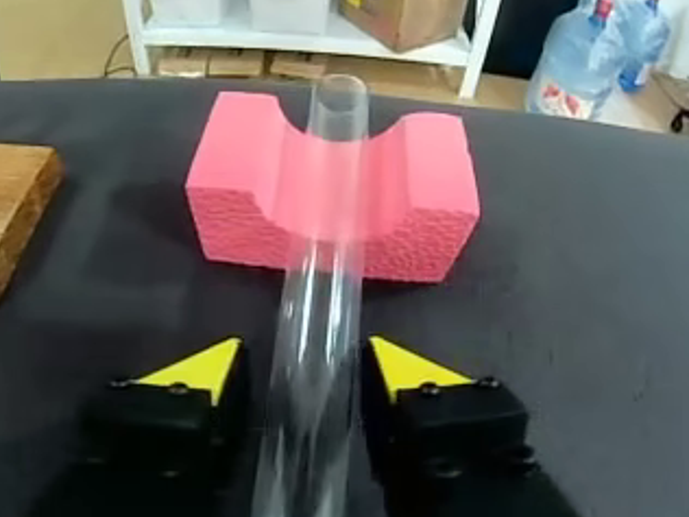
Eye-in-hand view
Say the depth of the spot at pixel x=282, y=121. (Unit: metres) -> 0.14 m.
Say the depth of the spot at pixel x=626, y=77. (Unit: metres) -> 1.57 m.
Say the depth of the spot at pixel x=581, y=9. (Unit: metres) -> 1.17 m.
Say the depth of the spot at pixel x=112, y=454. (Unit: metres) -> 0.07 m.
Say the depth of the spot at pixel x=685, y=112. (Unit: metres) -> 1.50 m.
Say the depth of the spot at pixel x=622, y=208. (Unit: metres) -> 0.19 m.
